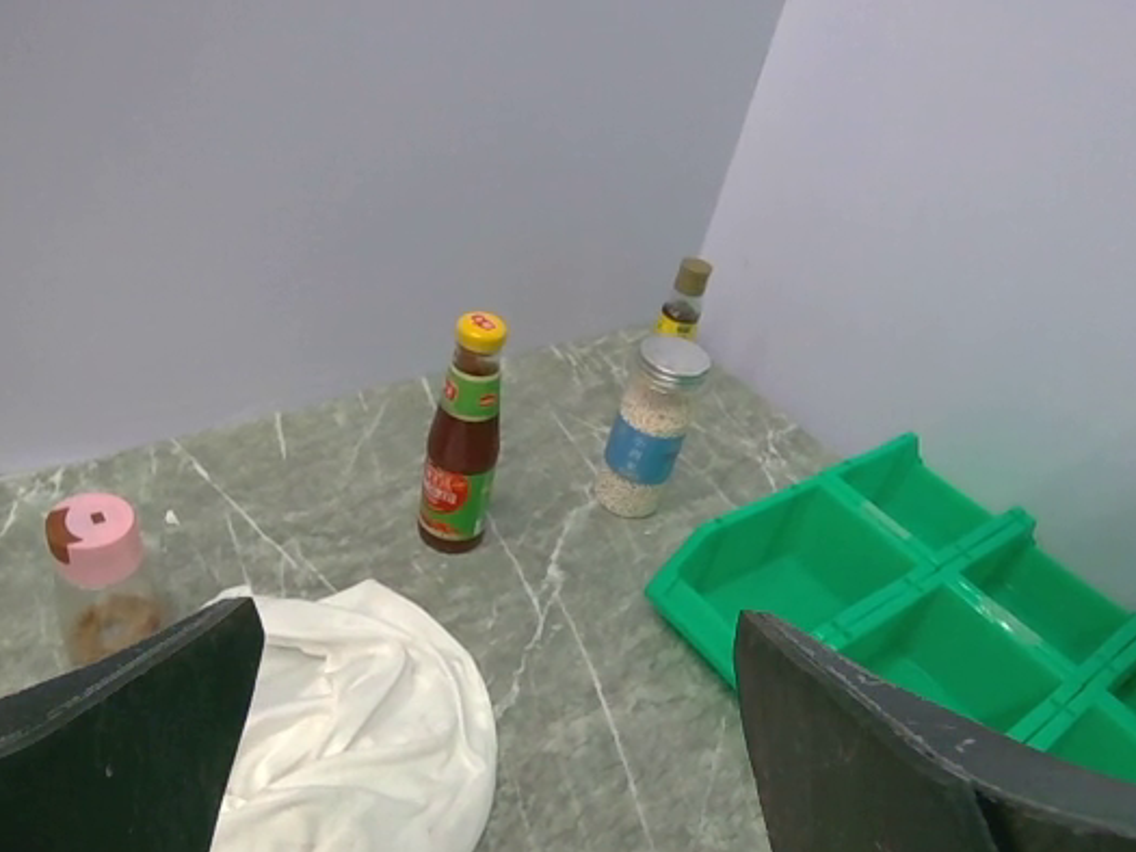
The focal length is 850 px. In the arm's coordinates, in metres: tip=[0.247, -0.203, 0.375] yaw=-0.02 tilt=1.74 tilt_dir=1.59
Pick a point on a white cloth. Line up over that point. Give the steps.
White cloth: at (362, 779)
Where the gripper would land: below the picture
Gap right in the picture ≈ -0.034 m
Gap up in the picture ≈ 0.173 m
Picture right, in the arm's axes = (cos(yaw), sin(yaw)) = (cos(-0.02), sin(-0.02)) = (1.000, -0.020)
Picture up, in the arm's axes = (-sin(yaw), cos(yaw)) = (0.020, 1.000)
Move = gap right × picture right + gap up × picture up = -0.034 × (1.000, -0.020) + 0.173 × (0.020, 1.000) = (-0.031, 0.174) m
New position = tip + move = (0.247, -0.203) + (-0.031, 0.174) = (0.216, -0.029) m
Distance to move = √((-0.031)² + 0.174²) = 0.177 m
Lined up before the move (within 0.02 m)? 0.177 ≥ 0.02, so no
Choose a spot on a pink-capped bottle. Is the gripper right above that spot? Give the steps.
Pink-capped bottle: at (111, 606)
Where the gripper would land: below the picture
Gap right in the picture ≈ -0.198 m
Gap up in the picture ≈ 0.245 m
Picture right, in the arm's axes = (cos(yaw), sin(yaw)) = (cos(-0.02), sin(-0.02)) = (1.000, -0.020)
Picture up, in the arm's axes = (-sin(yaw), cos(yaw)) = (0.020, 1.000)
Move = gap right × picture right + gap up × picture up = -0.198 × (1.000, -0.020) + 0.245 × (0.020, 1.000) = (-0.193, 0.249) m
New position = tip + move = (0.247, -0.203) + (-0.193, 0.249) = (0.054, 0.046) m
Distance to move = √((-0.193)² + 0.249²) = 0.315 m
Lined up (within 0.02 m)? 0.315 ≥ 0.02, so no
